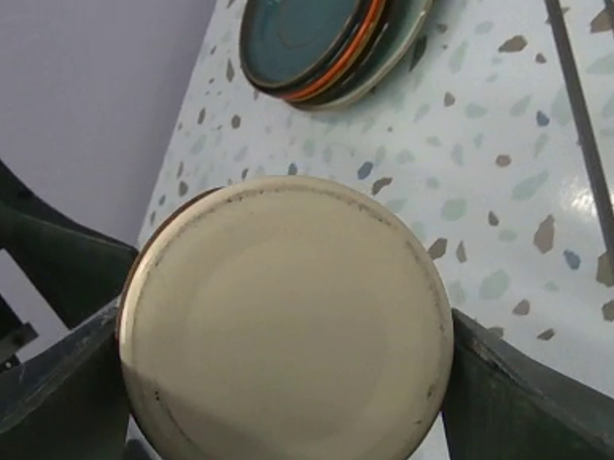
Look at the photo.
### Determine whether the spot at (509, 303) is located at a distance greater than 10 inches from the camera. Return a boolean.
True

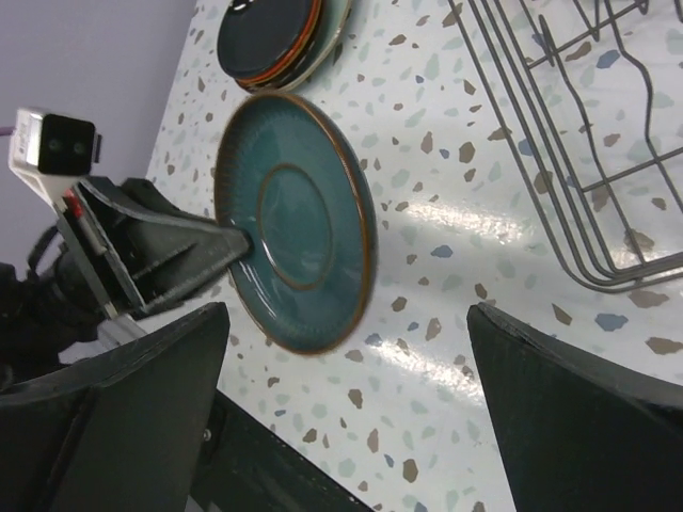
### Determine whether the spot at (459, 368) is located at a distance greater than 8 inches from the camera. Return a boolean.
True

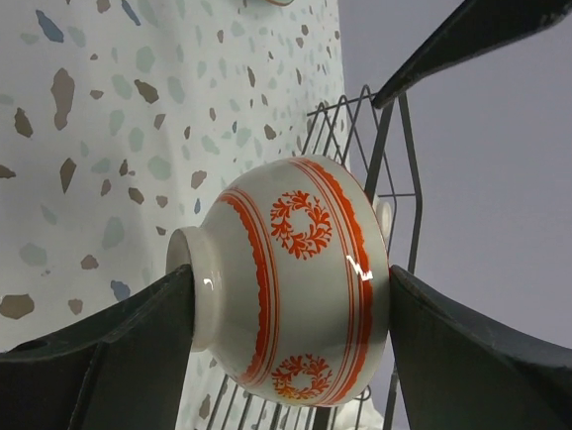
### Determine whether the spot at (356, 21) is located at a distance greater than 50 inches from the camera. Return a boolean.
False

